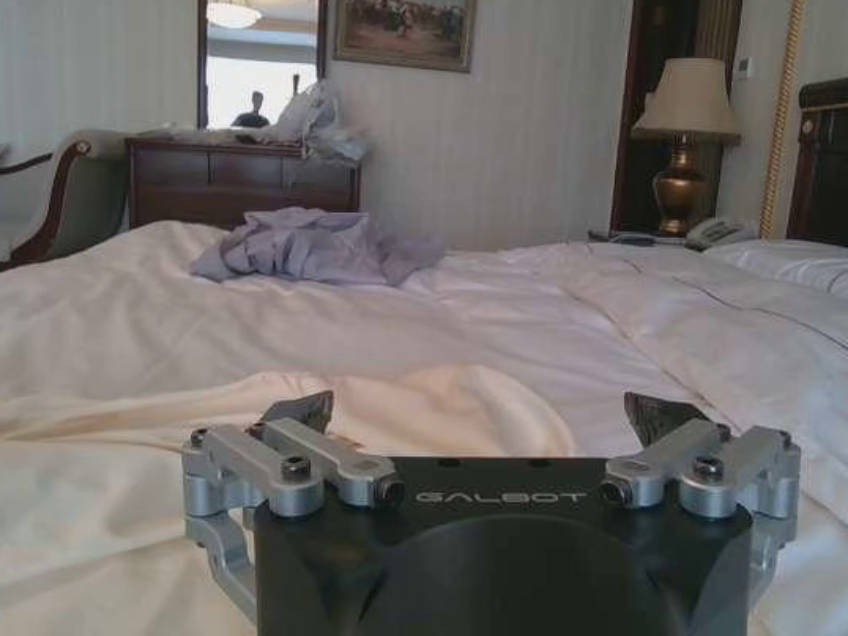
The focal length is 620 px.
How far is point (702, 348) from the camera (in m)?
0.766
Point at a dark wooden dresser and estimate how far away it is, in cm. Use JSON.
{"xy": [199, 180], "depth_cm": 309.5}
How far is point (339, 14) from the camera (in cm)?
349.4
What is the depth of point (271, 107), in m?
3.506
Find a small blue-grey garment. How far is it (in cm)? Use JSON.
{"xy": [290, 243], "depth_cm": 121.2}
